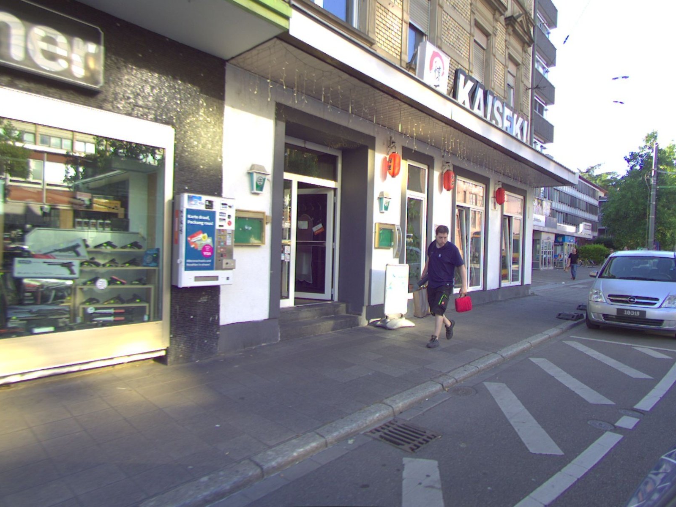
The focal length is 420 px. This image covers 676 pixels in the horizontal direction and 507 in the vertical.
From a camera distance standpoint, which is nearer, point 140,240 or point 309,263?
point 140,240

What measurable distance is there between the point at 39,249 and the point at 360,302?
491 centimetres

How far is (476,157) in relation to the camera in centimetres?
1065

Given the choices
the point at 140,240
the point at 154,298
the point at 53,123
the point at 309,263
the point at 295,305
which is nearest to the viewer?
the point at 53,123

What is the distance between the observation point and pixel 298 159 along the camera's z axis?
901 centimetres

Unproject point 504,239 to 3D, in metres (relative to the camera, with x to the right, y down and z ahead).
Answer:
(4.96, -0.39, 12.47)

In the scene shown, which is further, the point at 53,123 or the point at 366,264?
the point at 366,264

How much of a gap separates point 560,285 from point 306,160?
44.7 ft

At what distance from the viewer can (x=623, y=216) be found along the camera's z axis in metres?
47.9

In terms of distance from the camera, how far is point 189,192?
4755mm

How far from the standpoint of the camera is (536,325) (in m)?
8.35

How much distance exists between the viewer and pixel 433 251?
6513 millimetres

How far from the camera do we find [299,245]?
865cm

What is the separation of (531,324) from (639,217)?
49317 millimetres

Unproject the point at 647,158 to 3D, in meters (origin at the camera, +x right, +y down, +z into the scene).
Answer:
(34.01, -10.06, 45.99)

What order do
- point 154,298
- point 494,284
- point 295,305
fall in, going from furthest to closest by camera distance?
point 494,284 > point 295,305 > point 154,298

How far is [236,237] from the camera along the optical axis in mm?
5582

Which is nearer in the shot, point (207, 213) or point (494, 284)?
point (207, 213)

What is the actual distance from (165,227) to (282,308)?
2.58 m

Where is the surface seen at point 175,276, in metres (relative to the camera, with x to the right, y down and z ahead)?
(-1.85, 0.25, 4.80)

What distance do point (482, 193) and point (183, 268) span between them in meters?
9.04

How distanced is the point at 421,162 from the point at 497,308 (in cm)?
402

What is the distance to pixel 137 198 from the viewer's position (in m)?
5.46
